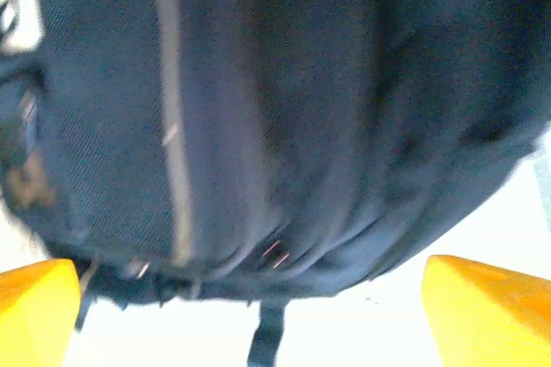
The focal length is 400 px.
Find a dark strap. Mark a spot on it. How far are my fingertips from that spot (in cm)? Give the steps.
Where the fingertips would meet: at (248, 278), depth ≈ 9.3 cm
Dark strap: at (267, 336), depth ≈ 29.5 cm
Ahead = object depth - fingertip depth = 29.5 - 9.3 = 20.2 cm
Right of the fingertips ≈ 1.9 cm
Down from the fingertips ≈ 11.8 cm
Distance = √(ahead² + right² + down²) = √(20.2² + 1.9² + 11.8²) = 23.5 cm
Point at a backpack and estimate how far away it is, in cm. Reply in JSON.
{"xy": [258, 90], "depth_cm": 16.7}
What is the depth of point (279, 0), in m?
0.164
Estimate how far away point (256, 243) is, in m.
0.180
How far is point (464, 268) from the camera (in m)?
0.080
